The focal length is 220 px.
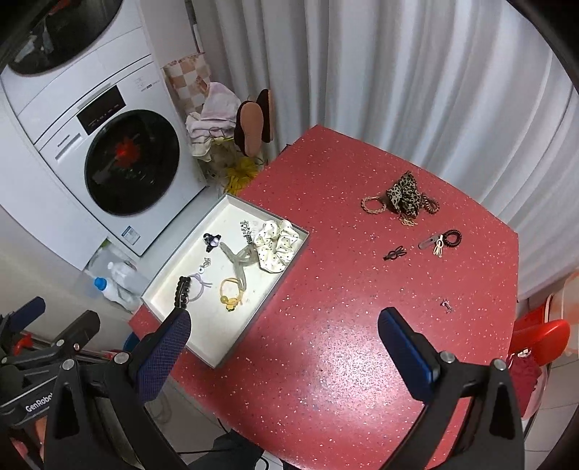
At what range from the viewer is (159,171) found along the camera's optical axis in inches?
36.05

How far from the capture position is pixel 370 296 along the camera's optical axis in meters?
0.38

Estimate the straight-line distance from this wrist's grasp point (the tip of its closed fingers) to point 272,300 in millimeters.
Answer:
269

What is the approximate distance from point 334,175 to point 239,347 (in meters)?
0.44

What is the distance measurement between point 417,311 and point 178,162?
1165 millimetres

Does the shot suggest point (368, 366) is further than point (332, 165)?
No

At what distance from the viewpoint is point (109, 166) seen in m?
0.67

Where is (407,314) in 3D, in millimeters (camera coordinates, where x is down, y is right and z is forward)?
(124, 229, 352)

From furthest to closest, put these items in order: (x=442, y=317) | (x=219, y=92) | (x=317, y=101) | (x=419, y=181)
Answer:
1. (x=317, y=101)
2. (x=219, y=92)
3. (x=419, y=181)
4. (x=442, y=317)

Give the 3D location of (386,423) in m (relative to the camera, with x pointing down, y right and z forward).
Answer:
(0.303, 0.177, 0.260)

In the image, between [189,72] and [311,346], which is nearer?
[311,346]

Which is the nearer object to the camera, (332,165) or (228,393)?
(228,393)

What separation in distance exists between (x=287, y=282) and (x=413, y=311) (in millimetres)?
247

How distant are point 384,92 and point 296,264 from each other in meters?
0.67

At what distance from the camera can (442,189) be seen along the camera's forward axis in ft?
1.60

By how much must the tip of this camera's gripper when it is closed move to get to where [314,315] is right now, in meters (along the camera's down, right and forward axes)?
(0.082, 0.052, 0.242)

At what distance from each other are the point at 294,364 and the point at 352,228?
0.949ft

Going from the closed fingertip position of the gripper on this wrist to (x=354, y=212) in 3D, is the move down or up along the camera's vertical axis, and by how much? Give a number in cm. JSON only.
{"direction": "up", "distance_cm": 11.3}

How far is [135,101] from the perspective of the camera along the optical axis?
60.9 centimetres

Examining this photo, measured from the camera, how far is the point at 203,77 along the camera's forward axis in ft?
2.60

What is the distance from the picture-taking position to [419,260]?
0.40 metres

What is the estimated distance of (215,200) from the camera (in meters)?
1.27

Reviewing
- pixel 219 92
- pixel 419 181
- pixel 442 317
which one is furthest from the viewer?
pixel 219 92

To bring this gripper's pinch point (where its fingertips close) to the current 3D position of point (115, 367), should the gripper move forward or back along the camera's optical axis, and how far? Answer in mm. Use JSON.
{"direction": "back", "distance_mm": 74}

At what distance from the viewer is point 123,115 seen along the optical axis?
59.7cm

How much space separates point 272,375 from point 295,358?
1.89 inches

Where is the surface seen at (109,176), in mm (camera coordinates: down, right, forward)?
(-298, -736, 694)
